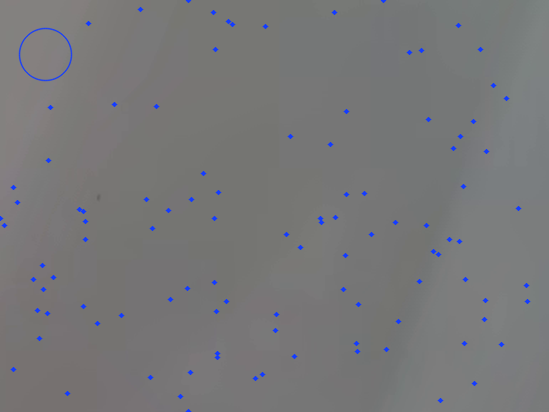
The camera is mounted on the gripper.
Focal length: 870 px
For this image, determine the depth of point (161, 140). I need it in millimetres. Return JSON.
{"answer_mm": 461}
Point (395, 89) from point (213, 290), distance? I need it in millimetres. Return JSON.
{"answer_mm": 165}
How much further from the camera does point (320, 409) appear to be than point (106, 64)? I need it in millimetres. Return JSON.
{"answer_mm": 124}
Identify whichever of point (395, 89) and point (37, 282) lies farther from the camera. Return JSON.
{"answer": "point (395, 89)"}
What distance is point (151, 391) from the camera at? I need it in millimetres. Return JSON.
{"answer_mm": 493}
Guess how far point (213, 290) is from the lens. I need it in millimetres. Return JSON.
{"answer_mm": 498}
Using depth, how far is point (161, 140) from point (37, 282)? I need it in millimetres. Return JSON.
{"answer_mm": 98}
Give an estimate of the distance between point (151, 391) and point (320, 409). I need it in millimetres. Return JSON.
{"answer_mm": 124}
